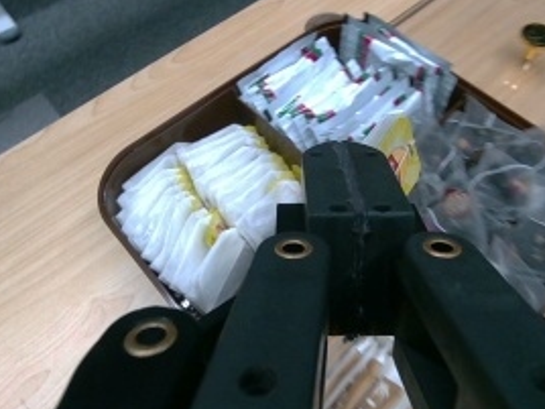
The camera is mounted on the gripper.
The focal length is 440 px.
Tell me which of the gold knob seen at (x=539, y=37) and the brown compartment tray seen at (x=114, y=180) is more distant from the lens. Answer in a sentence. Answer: Between the brown compartment tray seen at (x=114, y=180) and the gold knob seen at (x=539, y=37), the one that lies farther from the camera is the gold knob.
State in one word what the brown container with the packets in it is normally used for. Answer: Storage
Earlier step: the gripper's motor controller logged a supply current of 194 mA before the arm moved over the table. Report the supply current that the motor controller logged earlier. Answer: 194 mA
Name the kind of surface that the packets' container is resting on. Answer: A light wood-grain tabletop
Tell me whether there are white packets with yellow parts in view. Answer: Yes, there are rows of white packets with yellow parts.
